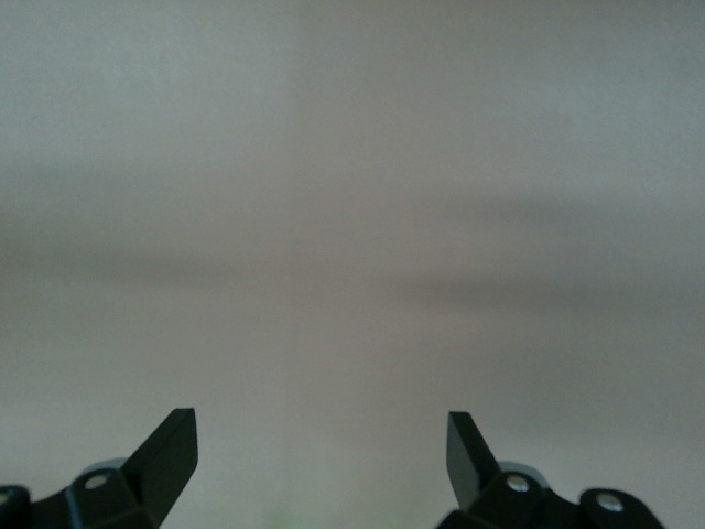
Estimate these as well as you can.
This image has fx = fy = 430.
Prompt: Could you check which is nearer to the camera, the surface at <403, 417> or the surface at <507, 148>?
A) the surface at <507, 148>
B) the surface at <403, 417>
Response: A

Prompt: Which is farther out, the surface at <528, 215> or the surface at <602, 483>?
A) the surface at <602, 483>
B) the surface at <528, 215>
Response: A

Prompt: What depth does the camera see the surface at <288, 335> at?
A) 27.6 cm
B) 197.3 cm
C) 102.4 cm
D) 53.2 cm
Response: D

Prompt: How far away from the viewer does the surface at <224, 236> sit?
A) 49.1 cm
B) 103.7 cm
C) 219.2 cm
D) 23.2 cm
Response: A

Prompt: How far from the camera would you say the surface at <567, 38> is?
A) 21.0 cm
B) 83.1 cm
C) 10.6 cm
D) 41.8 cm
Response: D

